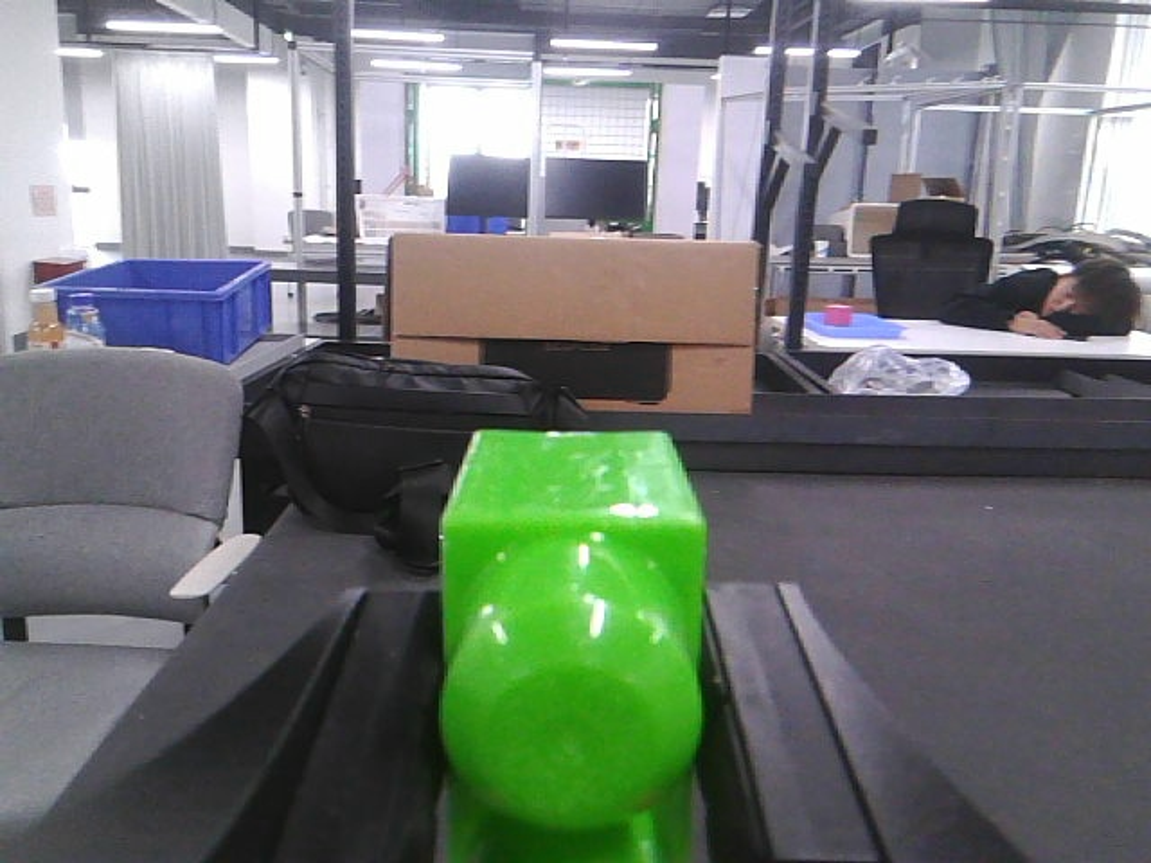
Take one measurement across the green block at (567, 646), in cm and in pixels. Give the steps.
Real size ≈ 2.5 cm
Endpoints: (447, 646), (699, 648)
Size in the image = √((699 − 447)² + (648 − 646)²) = 252 px
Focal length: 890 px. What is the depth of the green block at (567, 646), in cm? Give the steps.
Distance = focal length × real size ÷ size in the image = 890 × 2.5 ÷ 252 = 8.8 cm
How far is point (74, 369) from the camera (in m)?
1.319
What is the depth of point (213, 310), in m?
1.568
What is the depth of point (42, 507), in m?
1.317
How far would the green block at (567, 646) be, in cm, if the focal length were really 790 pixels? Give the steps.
Distance = focal length × real size ÷ size in the image = 790 × 2.5 ÷ 252 = 7.8 cm
